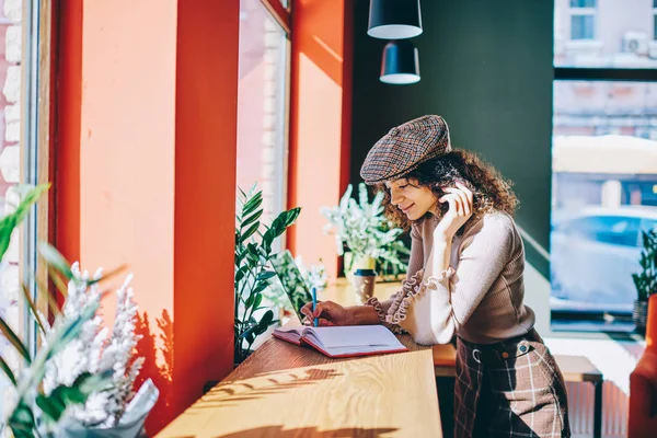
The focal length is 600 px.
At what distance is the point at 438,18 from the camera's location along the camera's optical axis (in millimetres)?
4371

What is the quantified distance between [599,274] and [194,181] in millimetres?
3783

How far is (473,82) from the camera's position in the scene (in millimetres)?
4355

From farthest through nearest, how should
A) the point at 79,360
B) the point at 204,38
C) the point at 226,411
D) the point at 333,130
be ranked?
the point at 333,130
the point at 204,38
the point at 226,411
the point at 79,360

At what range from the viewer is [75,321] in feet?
2.85

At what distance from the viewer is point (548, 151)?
4289mm

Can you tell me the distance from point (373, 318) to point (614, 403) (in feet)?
8.51

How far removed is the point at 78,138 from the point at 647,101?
4.27 metres

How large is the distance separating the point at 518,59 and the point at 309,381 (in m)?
3.53

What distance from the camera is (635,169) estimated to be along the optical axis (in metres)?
4.39

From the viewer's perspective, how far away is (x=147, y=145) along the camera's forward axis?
136 centimetres

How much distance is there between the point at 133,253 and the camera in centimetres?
138

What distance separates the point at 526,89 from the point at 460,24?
670 millimetres

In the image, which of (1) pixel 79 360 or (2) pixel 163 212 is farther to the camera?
(2) pixel 163 212

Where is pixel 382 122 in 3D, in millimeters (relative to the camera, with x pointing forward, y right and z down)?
(4445, 403, -721)

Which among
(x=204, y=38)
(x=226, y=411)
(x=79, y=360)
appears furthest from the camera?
(x=204, y=38)

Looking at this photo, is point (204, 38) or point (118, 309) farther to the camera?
point (204, 38)

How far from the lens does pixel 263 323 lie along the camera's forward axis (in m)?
1.92

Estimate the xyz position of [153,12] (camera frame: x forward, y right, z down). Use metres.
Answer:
(1.36, -0.40, -0.47)

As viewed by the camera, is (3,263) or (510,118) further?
(510,118)

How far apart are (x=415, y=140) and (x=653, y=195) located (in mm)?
3401

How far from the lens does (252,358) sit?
66.1 inches

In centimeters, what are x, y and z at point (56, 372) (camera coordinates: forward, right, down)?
(90, -41, 23)
